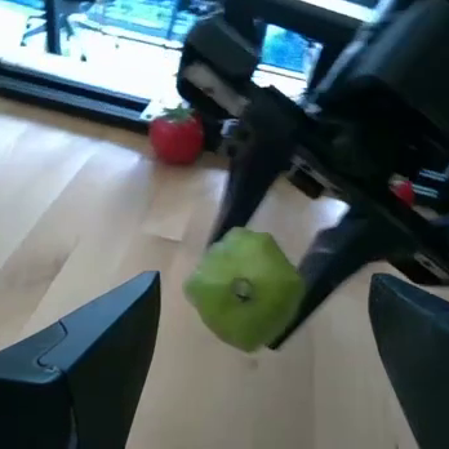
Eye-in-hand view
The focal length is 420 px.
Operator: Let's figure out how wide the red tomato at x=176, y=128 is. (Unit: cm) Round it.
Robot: 7
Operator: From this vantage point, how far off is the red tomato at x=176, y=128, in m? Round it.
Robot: 0.51
